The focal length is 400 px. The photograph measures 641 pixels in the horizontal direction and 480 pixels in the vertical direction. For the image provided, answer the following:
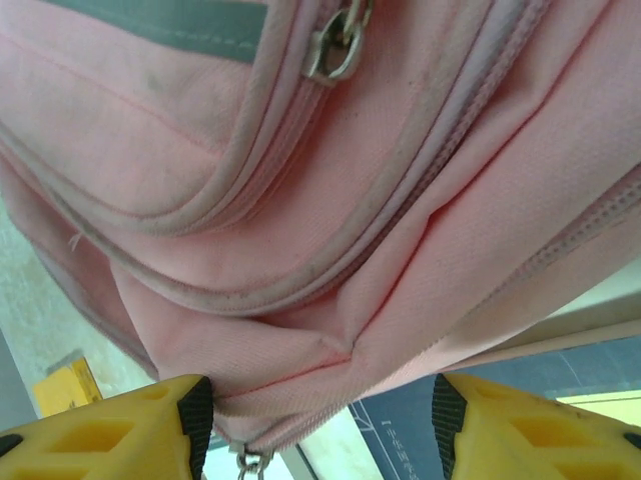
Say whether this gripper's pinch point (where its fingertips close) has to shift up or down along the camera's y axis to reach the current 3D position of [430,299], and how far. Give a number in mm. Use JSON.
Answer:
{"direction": "up", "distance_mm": 25}

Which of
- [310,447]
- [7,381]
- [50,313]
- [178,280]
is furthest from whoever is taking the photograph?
[7,381]

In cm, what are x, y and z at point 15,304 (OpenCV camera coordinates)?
(-37.2, 7.4, 47.5)

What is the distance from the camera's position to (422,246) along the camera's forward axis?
77 millimetres

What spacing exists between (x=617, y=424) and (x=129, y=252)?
0.375ft

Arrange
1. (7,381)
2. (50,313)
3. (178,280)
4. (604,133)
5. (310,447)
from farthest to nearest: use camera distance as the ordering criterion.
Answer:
(7,381), (50,313), (310,447), (178,280), (604,133)

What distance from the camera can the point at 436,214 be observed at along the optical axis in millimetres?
76

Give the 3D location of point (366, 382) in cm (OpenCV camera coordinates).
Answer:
(0.9, 2.9, 8.2)

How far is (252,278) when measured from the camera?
0.093m

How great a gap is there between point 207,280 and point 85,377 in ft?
1.191

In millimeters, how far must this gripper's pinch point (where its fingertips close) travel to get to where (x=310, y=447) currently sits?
142

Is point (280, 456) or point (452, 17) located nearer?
point (452, 17)

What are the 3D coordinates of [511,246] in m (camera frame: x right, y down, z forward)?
(0.034, 0.000, 0.069)

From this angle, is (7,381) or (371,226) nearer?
(371,226)

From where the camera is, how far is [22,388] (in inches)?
22.59

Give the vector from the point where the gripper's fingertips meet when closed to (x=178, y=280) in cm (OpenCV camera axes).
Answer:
(-3.7, -2.6, 0.9)

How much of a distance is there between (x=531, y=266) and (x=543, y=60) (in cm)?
3.6

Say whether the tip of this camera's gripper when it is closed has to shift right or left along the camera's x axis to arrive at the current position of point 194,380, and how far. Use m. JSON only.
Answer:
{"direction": "left", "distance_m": 0.028}

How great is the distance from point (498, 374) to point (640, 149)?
0.095 meters

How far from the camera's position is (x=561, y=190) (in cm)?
6.4

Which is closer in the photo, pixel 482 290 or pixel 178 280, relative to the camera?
pixel 482 290

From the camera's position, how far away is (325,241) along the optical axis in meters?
0.084

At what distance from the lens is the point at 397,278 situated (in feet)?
0.261

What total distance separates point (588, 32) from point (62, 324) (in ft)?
1.531

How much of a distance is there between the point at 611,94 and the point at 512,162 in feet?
0.055

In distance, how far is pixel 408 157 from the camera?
2.90 inches

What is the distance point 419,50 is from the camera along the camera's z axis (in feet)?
0.226
